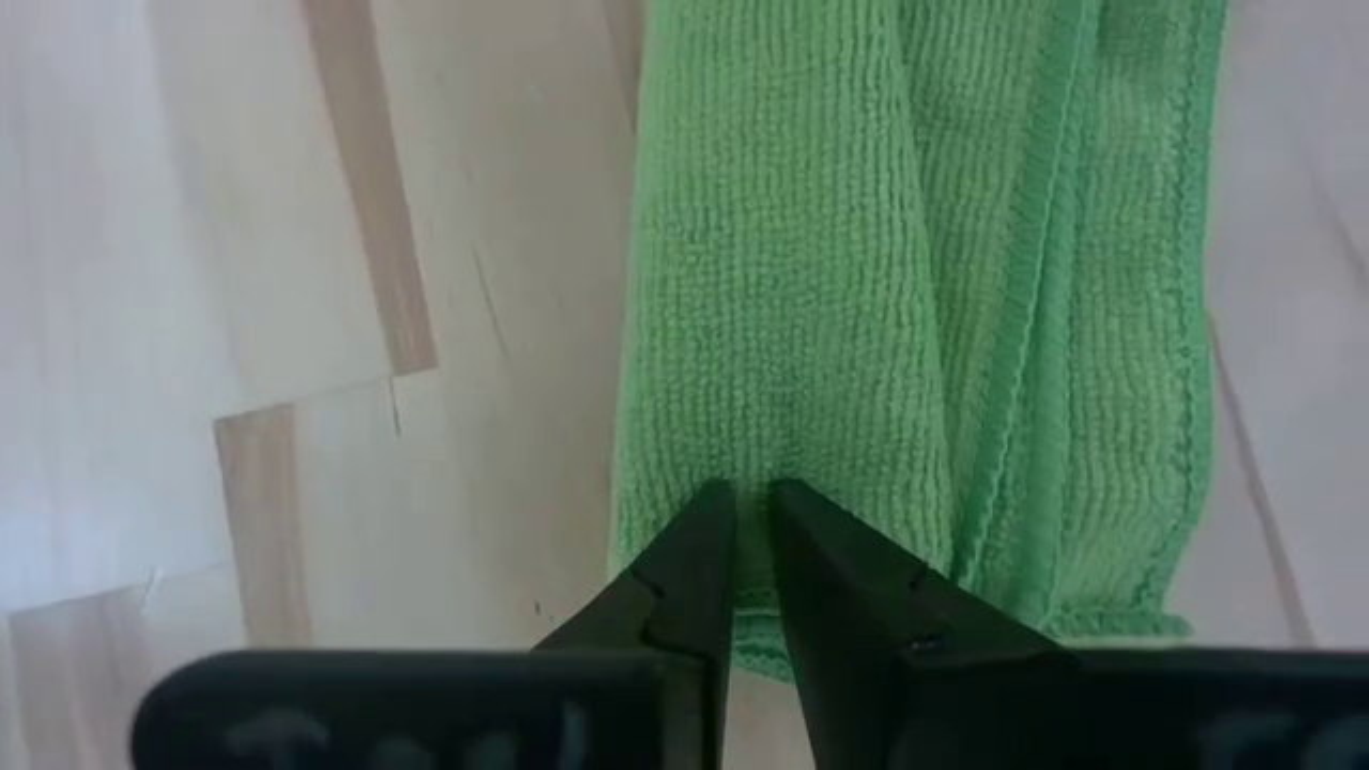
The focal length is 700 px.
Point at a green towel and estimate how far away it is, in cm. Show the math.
Position in the image: (914, 341)
Opposite edges: (628, 327), (1208, 344)
Size in the image = sqrt((1208 - 628)**2 + (344 - 327)**2) = 580 px
Physical size ~ 9.1 cm
Distance = focal length * physical size / size in the image = 700 * 9.1 / 580 = 11.0 cm
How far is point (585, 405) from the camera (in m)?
0.114
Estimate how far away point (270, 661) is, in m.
0.035
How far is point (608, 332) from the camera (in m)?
0.115
